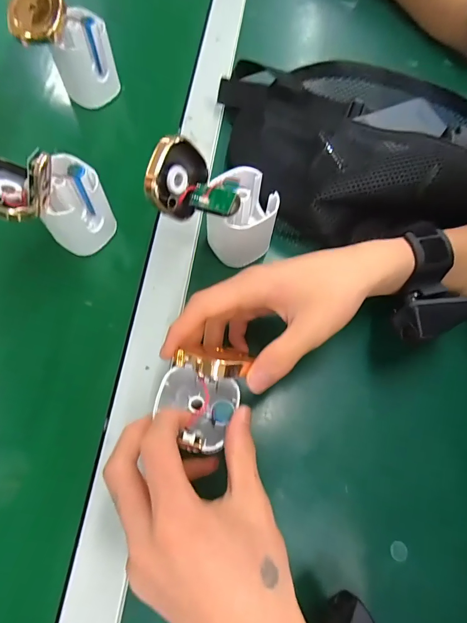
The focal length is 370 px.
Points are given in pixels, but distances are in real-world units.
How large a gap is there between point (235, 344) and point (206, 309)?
69mm

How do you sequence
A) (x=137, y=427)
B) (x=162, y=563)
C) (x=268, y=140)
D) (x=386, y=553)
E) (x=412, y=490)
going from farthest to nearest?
(x=268, y=140)
(x=412, y=490)
(x=386, y=553)
(x=137, y=427)
(x=162, y=563)

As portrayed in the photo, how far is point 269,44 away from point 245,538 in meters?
0.549

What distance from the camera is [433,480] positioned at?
0.964ft

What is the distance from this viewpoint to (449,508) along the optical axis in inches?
11.10

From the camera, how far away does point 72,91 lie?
419 mm

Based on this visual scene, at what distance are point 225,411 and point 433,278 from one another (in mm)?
194

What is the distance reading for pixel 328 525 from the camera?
0.911 feet

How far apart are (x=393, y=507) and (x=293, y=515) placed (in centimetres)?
8.3

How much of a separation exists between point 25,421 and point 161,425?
921 millimetres

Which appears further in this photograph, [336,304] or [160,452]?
[336,304]

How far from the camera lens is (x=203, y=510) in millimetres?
180

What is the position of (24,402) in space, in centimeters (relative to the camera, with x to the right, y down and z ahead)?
(-54.9, 24.4, 94.8)

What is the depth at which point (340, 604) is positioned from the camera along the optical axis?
206 millimetres

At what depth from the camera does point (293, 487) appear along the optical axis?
11.58 inches

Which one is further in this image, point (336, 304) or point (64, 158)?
point (64, 158)

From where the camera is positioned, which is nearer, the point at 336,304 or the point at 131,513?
the point at 131,513

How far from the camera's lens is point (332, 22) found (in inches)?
19.64

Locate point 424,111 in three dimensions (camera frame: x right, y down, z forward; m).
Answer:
(0.188, -0.193, 0.376)

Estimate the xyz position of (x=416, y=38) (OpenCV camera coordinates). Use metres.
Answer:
(0.231, -0.341, 0.492)

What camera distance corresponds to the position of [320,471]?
30.3 centimetres

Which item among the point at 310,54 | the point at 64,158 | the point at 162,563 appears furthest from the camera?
the point at 310,54

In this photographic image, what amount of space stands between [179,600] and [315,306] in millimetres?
185
